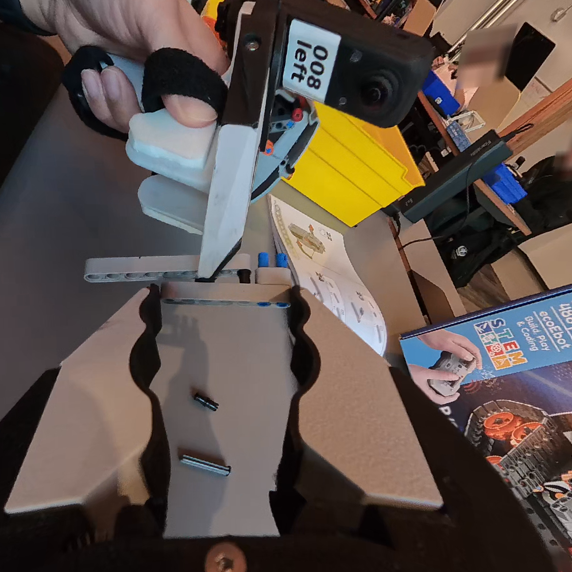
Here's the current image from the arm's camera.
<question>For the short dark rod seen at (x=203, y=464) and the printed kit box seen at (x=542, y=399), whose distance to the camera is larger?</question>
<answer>printed kit box</answer>
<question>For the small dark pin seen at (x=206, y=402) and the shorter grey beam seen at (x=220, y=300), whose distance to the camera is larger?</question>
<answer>small dark pin</answer>
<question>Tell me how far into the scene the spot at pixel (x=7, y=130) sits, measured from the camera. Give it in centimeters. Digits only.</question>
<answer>19.7</answer>
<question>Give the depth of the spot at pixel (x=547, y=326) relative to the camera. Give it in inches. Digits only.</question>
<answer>13.7</answer>
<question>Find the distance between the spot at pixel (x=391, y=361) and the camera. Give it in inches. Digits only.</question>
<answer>16.0</answer>
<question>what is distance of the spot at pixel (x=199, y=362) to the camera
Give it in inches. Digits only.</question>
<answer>8.8</answer>
